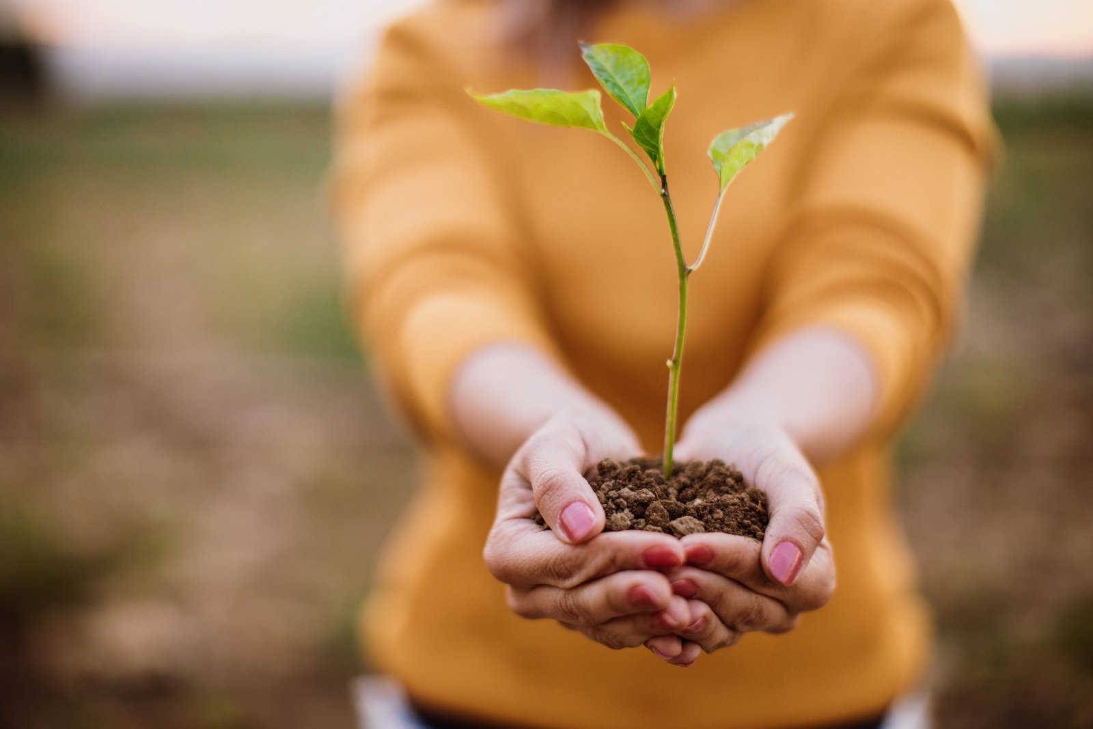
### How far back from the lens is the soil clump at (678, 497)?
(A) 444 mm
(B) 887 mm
(A)

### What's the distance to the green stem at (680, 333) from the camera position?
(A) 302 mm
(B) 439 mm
(B)

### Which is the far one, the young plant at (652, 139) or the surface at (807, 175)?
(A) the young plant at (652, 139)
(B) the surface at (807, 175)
(B)

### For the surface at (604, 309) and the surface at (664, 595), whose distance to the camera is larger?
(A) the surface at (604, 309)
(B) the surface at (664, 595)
(A)

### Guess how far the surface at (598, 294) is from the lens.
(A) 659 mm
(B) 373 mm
(A)

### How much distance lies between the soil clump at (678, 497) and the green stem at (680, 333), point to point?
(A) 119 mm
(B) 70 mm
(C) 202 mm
(B)

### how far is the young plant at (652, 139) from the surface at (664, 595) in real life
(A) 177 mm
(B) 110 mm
(A)

